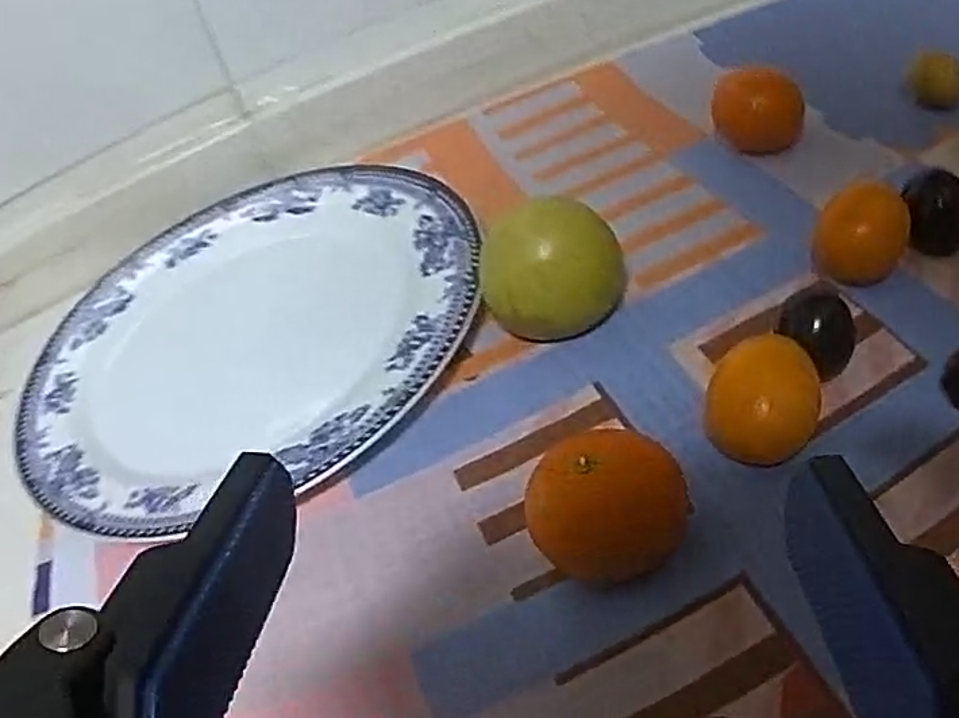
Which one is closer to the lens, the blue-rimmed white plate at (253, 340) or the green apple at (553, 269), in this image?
the green apple
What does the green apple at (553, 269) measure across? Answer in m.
around 0.050 m
